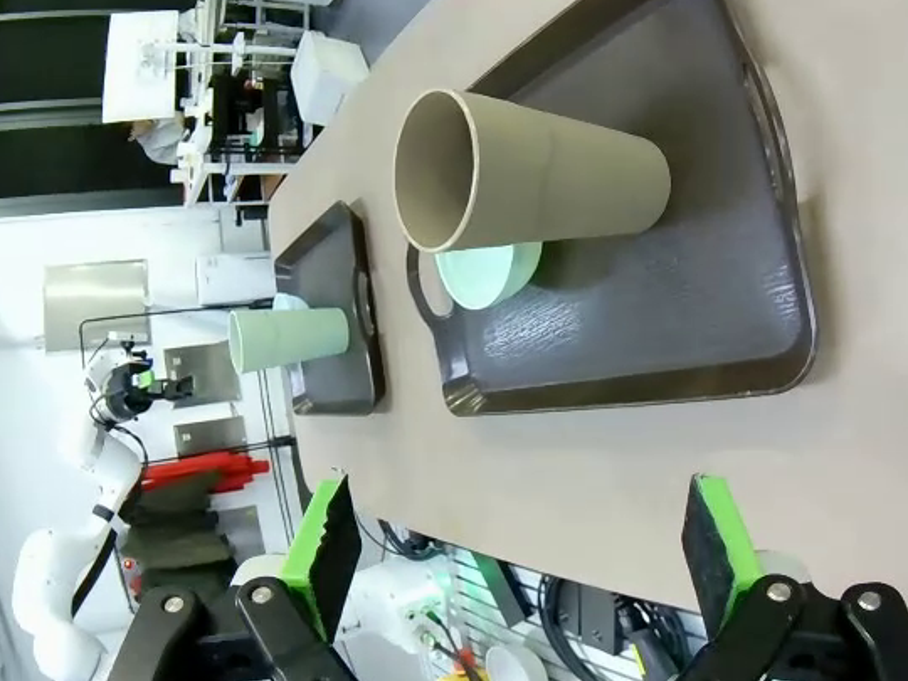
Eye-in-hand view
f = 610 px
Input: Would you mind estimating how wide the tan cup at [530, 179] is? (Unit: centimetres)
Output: 7.1
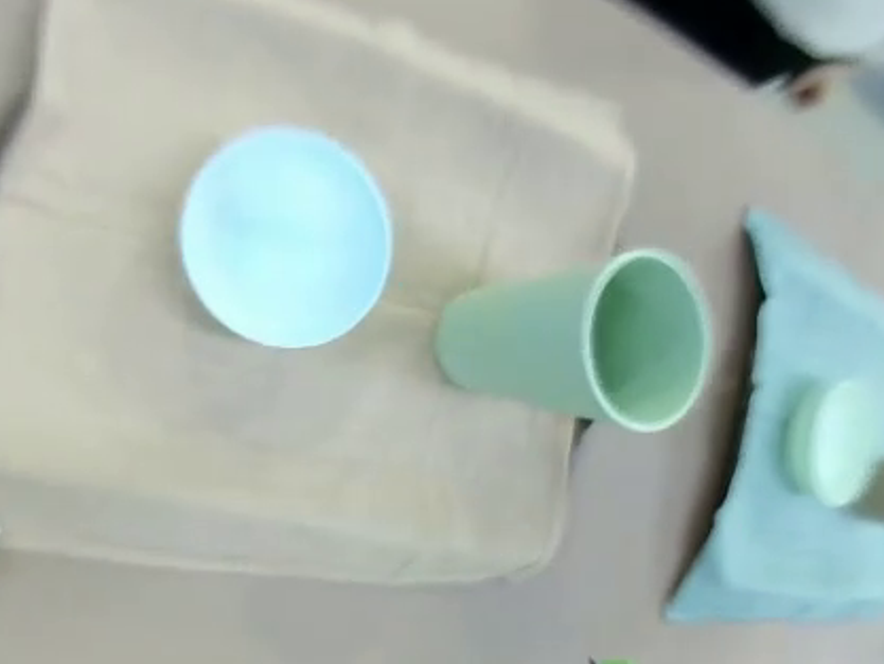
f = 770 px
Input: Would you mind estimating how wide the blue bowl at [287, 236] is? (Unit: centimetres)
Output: 11.6
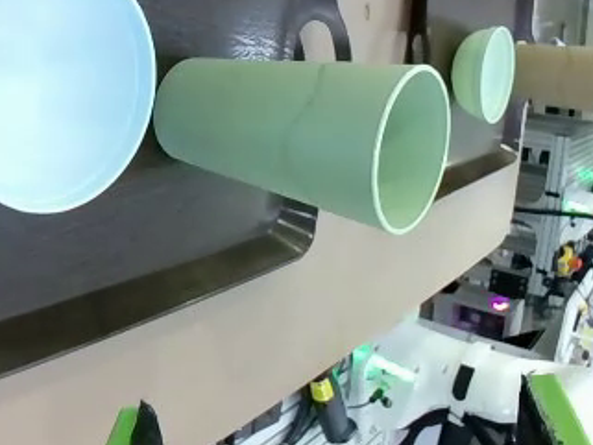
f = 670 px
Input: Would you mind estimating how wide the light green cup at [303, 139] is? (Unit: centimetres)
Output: 7.5
